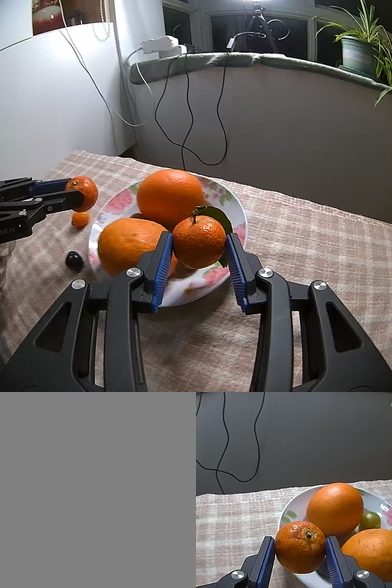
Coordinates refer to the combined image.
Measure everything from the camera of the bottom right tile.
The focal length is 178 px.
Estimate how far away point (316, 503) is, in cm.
19.4
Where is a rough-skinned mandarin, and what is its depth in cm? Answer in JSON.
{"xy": [300, 546], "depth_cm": 11.1}
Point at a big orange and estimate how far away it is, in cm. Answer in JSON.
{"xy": [335, 508], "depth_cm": 18.6}
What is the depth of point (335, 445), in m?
0.600
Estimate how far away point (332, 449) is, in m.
0.610
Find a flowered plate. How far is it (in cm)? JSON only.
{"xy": [288, 512], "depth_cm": 21.5}
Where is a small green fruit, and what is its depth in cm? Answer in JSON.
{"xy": [370, 519], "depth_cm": 21.7}
